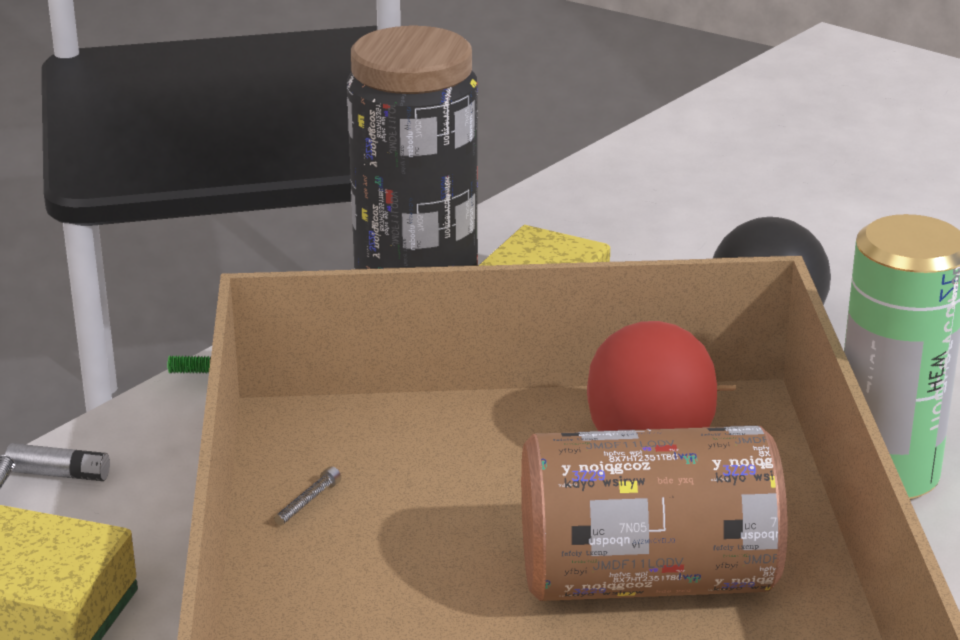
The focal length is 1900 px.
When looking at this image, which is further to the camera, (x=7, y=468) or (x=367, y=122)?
(x=367, y=122)

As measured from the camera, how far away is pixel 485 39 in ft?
11.464

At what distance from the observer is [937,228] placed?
34.83 inches

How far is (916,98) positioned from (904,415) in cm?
51.4

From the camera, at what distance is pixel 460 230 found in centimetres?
107.4

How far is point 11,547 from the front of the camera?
83.7 centimetres

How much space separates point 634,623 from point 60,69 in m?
1.500

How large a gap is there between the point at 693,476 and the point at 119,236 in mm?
2099

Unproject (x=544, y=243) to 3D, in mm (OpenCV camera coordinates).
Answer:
(37, -44, 1095)

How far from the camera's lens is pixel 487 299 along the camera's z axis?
0.983 meters

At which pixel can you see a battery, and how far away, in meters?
[59, 462], 0.936 meters

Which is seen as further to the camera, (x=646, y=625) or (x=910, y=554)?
(x=646, y=625)

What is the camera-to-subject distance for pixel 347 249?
2.775 metres

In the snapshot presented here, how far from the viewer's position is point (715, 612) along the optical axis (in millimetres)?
847

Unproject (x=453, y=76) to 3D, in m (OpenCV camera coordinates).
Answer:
(-0.014, -0.132, 1.028)

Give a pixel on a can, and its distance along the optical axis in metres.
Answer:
(907,337), 0.875 metres

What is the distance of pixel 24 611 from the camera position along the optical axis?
2.654 ft

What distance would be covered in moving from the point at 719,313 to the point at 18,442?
4.972 feet

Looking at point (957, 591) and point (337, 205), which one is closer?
point (957, 591)
